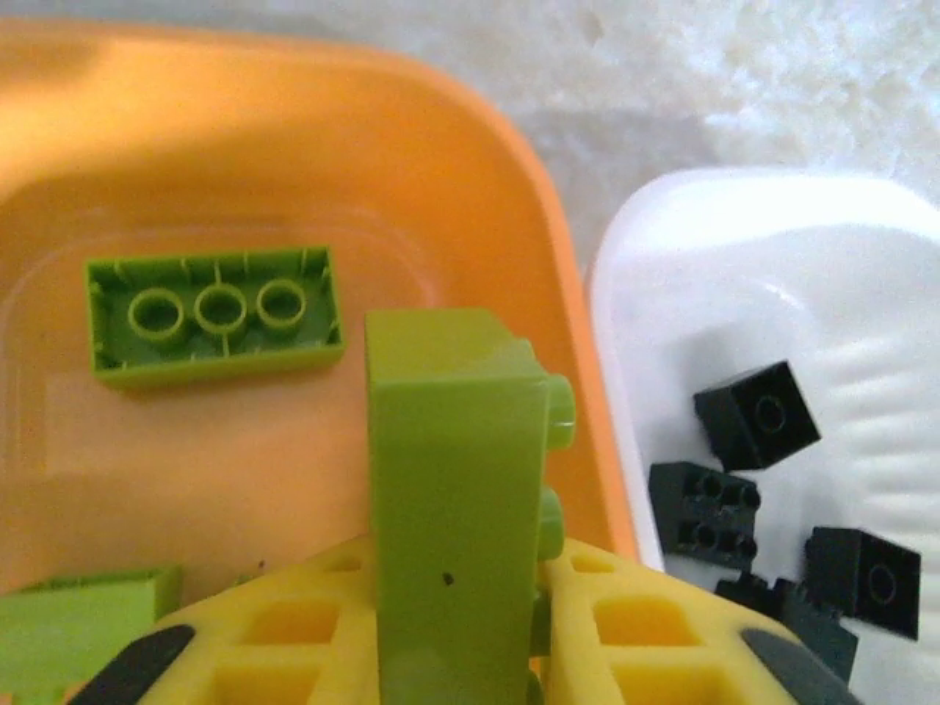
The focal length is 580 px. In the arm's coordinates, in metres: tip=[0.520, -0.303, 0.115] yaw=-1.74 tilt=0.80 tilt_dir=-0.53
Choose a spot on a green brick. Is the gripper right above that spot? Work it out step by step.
Green brick: pixel (450, 441)
Spot straight below the gripper: (465, 568)
Offset right in the image ≈ -0.015 m
Offset up in the image ≈ 0.016 m
Image right, in the arm's axes = (cos(yaw), sin(yaw)) = (cos(-1.74), sin(-1.74)) = (-0.168, -0.986)
Image up, in the arm's axes = (-sin(yaw), cos(yaw)) = (0.986, -0.168)
Move = offset right * image right + offset up * image up = -0.015 * (-0.168, -0.986) + 0.016 * (0.986, -0.168) = (0.018, 0.012) m
Goal = tip + move = (0.520, -0.303) + (0.018, 0.012) = (0.538, -0.291) m
Length of the move = sqrt(0.018^2 + 0.012^2) = 0.022 m
Lined up (within 0.02 m)? 0.022 >= 0.02, so no
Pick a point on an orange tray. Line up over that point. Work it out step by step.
Orange tray: pixel (492, 169)
Spot straight below the gripper: (465, 568)
Offset right in the image ≈ 0.018 m
Offset up in the image ≈ 0.096 m
Image right, in the arm's axes = (cos(yaw), sin(yaw)) = (cos(-1.74), sin(-1.74)) = (-0.168, -0.986)
Image up, in the arm's axes = (-sin(yaw), cos(yaw)) = (0.986, -0.168)
Move = offset right * image right + offset up * image up = 0.018 * (-0.168, -0.986) + 0.096 * (0.986, -0.168) = (0.092, -0.034) m
Goal = tip + move = (0.520, -0.303) + (0.092, -0.034) = (0.612, -0.337) m
Length of the move = sqrt(0.092^2 + (-0.034)^2) = 0.098 m
Lined up to begin with (within 0.02 m)? 0.098 >= 0.02, so no
